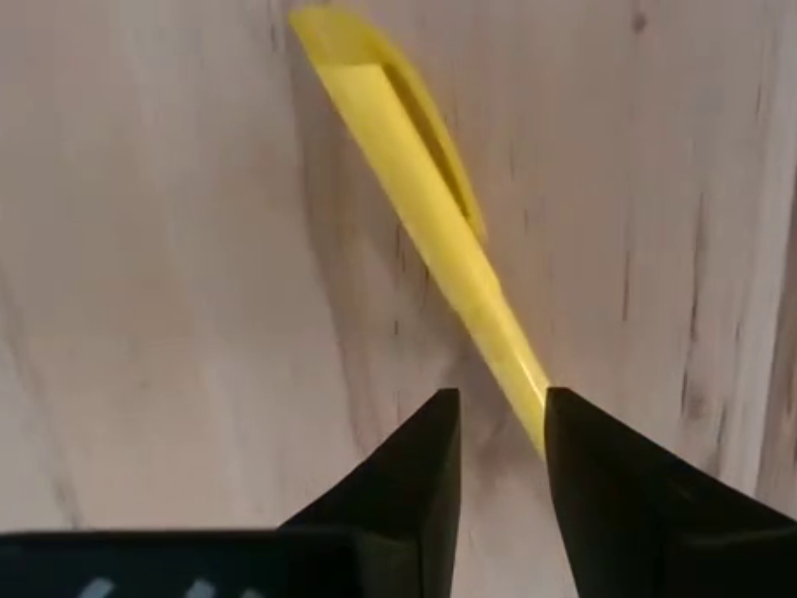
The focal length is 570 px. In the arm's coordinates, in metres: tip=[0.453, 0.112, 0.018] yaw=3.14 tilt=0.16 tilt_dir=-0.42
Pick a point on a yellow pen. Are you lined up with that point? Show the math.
Yellow pen: at (417, 175)
Where the gripper would land: (513, 383)
Gap right in the image ≈ -0.020 m
Gap up in the image ≈ 0.043 m
Image right, in the arm's axes = (cos(yaw), sin(yaw)) = (cos(3.14), sin(3.14)) = (-1.000, 0.002)
Image up, in the arm's axes = (-sin(yaw), cos(yaw)) = (-0.002, -1.000)
Move = gap right × image right + gap up × image up = -0.020 × (-1.000, 0.002) + 0.043 × (-0.002, -1.000) = (0.020, -0.043) m
Goal = tip + move = (0.453, 0.112) + (0.020, -0.043) = (0.473, 0.069) m
Distance to move = √(0.020² + (-0.043)²) = 0.047 m
Lined up (within 0.02 m)? 0.047 ≥ 0.02, so no
